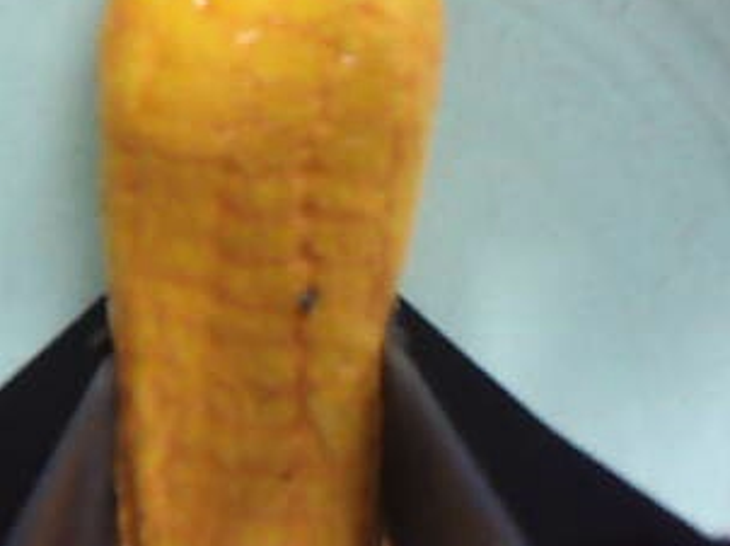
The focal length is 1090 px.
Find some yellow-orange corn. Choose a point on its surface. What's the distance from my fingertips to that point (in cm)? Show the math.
Where the fingertips would meet: at (248, 327), depth ≈ 13.4 cm
Yellow-orange corn: at (274, 18), depth ≈ 11.1 cm
Ahead = object depth - fingertip depth = 11.1 - 13.4 = -2.3 cm
Right of the fingertips ≈ 0.3 cm
Down from the fingertips ≈ -3.6 cm
Total distance = √(ahead² + right² + down²) = √((-2.3)² + 0.3² + (-3.6)²) = 4.3 cm
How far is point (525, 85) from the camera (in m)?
0.152
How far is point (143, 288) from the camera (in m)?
0.115
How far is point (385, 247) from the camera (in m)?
0.117
